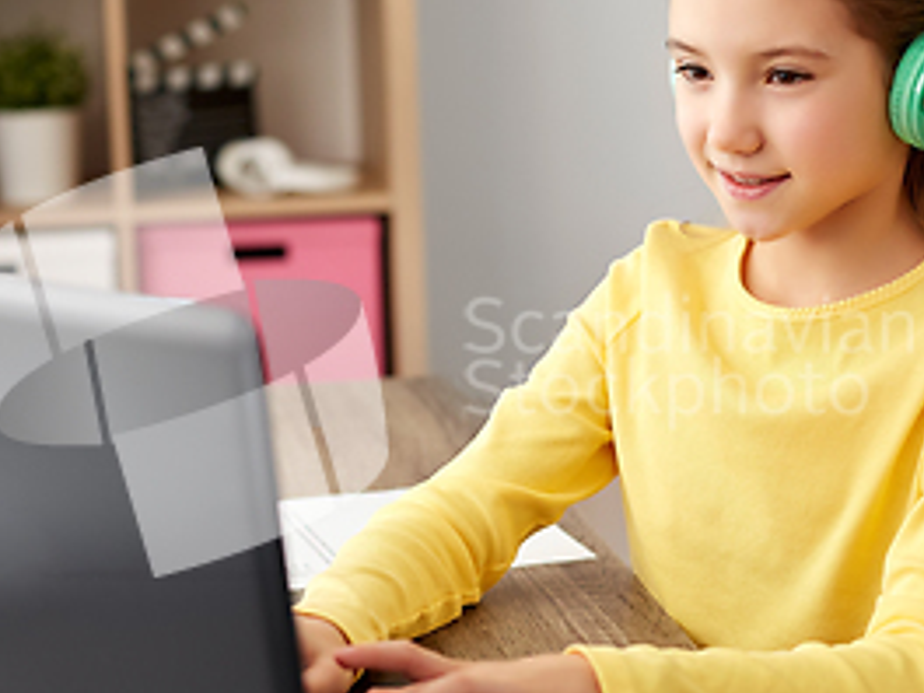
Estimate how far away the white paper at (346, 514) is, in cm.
113.7
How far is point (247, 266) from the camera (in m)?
2.641
